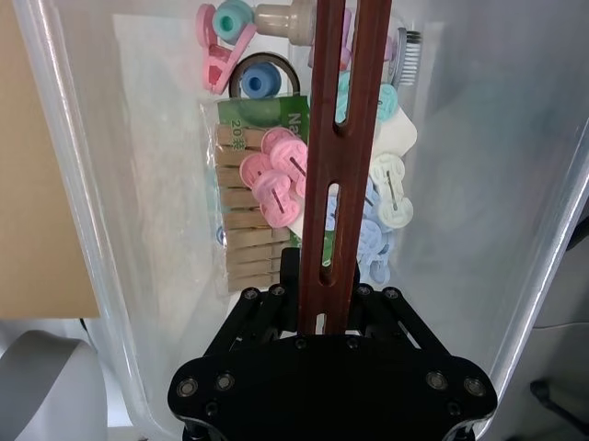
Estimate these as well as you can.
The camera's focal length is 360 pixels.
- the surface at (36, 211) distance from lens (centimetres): 43
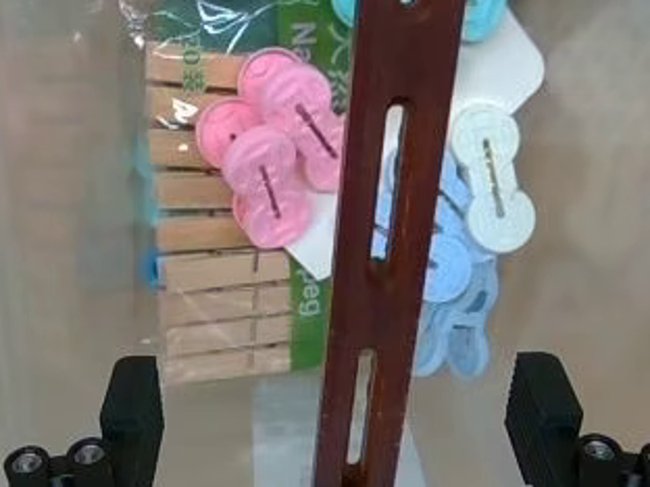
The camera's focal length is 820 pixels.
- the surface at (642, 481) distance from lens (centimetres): 15
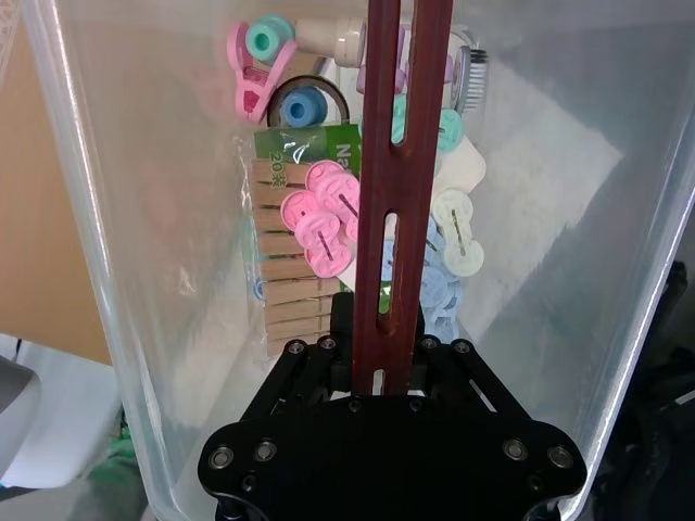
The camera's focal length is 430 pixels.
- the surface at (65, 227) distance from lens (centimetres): 42
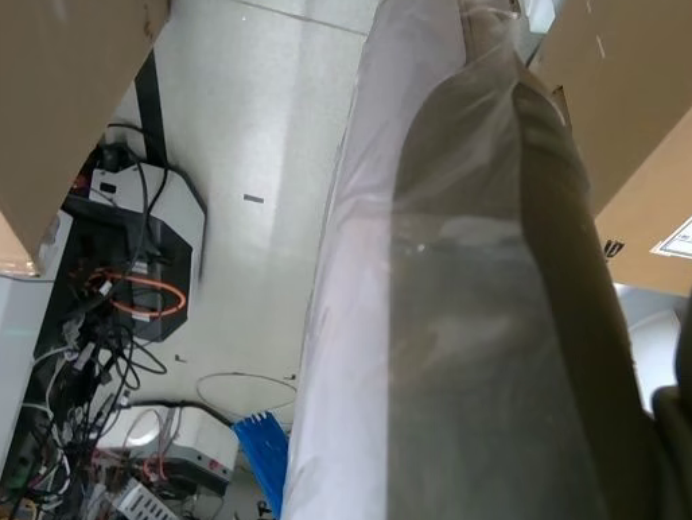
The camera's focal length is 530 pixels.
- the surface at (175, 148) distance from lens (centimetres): 117
